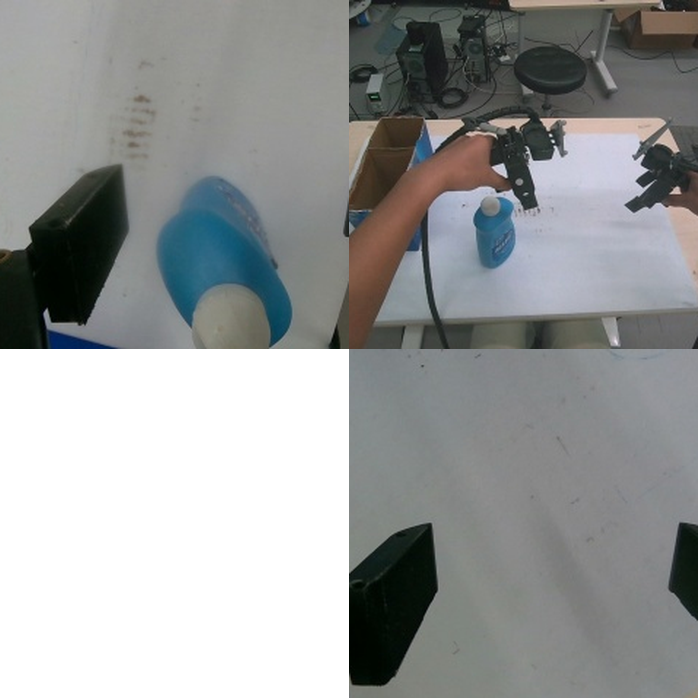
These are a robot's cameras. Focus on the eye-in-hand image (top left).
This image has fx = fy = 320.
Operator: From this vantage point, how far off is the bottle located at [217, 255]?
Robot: 15.2 centimeters or so.
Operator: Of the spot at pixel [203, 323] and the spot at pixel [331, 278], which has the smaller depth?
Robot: The spot at pixel [203, 323] is the nearer one.
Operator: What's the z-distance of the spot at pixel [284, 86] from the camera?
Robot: Maybe 28.9 centimeters.
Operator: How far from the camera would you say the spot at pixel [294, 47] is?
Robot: Maybe 28.3 centimeters.
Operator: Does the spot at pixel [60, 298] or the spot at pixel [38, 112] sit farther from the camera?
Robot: The farther one is the spot at pixel [38, 112].
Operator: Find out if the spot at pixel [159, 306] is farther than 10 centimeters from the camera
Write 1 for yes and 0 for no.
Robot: 1
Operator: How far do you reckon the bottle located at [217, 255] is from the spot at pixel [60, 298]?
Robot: Looks like 9.0 centimeters.
